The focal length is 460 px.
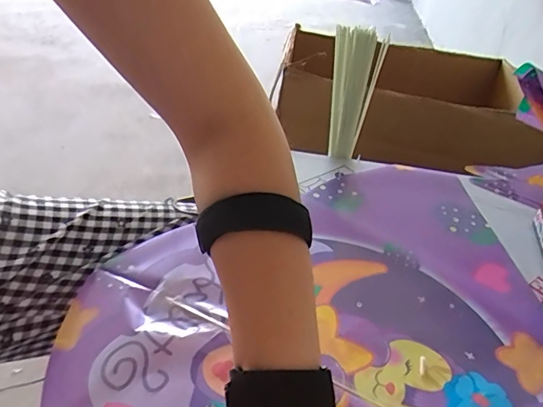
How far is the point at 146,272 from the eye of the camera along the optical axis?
0.464 m

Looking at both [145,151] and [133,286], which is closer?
[133,286]

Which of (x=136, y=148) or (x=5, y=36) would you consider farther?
(x=5, y=36)

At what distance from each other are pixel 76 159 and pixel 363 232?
1226mm

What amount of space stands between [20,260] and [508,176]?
62.4cm

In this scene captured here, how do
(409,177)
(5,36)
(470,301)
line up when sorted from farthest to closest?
(5,36) > (409,177) > (470,301)

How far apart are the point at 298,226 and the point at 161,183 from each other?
1.179 m

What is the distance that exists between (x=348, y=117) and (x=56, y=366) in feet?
1.484

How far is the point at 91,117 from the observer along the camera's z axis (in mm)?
1669

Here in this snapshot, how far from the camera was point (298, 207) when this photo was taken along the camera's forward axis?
0.964 feet

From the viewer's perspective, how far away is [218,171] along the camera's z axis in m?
0.290

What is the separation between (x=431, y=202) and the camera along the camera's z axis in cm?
60.0

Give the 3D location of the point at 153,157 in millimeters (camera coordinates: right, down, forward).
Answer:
(-373, -145, 1468)

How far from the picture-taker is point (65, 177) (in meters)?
1.456

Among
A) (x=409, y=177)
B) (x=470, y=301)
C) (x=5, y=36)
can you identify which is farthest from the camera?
(x=5, y=36)

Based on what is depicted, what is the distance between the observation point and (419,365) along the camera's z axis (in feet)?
1.318

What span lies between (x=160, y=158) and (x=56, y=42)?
1.214m

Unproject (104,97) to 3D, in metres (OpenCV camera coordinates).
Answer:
(-0.631, -0.399, 1.754)

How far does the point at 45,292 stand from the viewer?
44.9cm

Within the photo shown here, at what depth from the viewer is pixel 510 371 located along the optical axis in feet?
1.340

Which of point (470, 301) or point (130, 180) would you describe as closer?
point (470, 301)

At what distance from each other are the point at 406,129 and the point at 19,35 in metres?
2.012

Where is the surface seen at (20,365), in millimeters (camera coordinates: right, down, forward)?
(-469, 302, 871)
